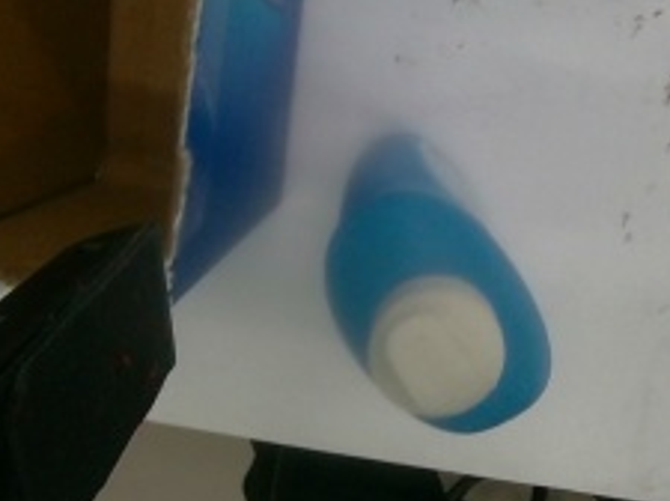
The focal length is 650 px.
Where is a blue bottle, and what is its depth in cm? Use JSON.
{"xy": [436, 317], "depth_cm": 14.7}
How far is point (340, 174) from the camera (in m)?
0.339
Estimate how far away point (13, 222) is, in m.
0.248
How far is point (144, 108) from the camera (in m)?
0.331
